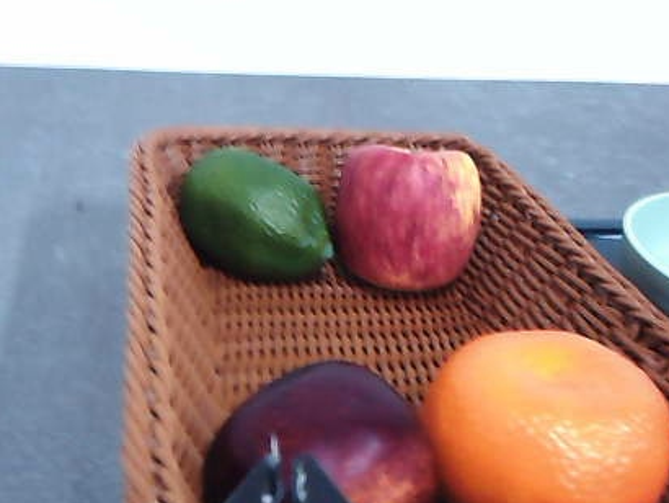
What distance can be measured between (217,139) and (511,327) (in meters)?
0.182

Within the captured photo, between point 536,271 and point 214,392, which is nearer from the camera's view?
point 214,392

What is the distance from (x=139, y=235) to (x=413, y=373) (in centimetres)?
13.0

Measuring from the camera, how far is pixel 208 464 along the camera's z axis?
0.212m

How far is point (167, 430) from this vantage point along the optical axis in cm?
19.9

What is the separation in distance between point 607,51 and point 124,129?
50.3 cm

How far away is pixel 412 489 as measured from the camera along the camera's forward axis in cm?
20.3

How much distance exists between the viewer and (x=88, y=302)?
35.9 centimetres

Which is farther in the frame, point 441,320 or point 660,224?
point 660,224

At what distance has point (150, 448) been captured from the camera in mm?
192

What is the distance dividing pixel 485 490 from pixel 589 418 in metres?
0.037

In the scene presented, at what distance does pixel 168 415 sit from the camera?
0.672ft

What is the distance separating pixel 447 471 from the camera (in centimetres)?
22.7

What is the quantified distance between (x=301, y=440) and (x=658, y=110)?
0.666 m

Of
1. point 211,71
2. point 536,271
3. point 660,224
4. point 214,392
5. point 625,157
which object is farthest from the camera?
point 211,71

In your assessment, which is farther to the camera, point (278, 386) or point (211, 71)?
point (211, 71)

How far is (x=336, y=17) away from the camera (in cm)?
70.8

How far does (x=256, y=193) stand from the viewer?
0.348 m

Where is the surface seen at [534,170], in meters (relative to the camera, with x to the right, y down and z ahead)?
(0.151, -0.061, 0.579)

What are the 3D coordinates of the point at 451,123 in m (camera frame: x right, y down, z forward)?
(0.100, -0.110, 0.654)

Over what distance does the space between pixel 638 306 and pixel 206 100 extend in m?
0.445

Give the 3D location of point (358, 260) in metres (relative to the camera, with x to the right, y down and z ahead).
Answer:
(0.011, 0.004, 0.357)

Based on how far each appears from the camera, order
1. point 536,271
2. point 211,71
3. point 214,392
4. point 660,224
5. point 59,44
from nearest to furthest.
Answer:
1. point 214,392
2. point 536,271
3. point 660,224
4. point 59,44
5. point 211,71
